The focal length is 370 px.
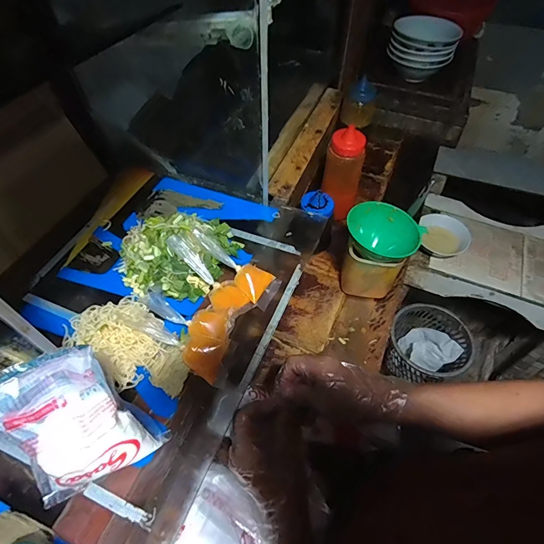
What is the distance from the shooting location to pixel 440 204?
48.31 inches

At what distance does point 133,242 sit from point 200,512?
363mm

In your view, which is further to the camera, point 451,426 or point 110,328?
point 110,328

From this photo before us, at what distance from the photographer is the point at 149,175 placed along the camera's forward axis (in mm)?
654

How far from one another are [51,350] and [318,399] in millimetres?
272

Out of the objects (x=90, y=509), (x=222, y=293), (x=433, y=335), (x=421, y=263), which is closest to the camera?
(x=90, y=509)

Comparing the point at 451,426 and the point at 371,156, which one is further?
the point at 371,156

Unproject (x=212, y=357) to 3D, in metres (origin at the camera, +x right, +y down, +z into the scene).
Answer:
(-0.070, 0.100, 0.438)

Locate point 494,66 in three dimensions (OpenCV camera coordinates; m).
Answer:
(0.716, -0.661, 1.203)

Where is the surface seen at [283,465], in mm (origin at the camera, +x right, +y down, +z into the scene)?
(12, 201, 388)

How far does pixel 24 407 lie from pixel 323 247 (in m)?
0.551

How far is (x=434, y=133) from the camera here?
952 millimetres

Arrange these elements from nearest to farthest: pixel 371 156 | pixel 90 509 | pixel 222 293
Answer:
pixel 90 509
pixel 222 293
pixel 371 156

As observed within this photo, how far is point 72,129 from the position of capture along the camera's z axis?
1.961ft

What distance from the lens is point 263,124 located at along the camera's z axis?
0.514 metres

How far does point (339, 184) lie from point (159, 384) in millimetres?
468

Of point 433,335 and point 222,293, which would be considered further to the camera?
point 433,335

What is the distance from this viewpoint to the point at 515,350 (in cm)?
130.8

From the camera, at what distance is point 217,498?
471mm

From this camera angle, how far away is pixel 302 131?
73.8 centimetres

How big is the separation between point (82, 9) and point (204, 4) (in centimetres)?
27.7

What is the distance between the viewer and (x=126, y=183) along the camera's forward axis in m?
0.658

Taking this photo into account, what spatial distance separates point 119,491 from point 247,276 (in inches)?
10.75
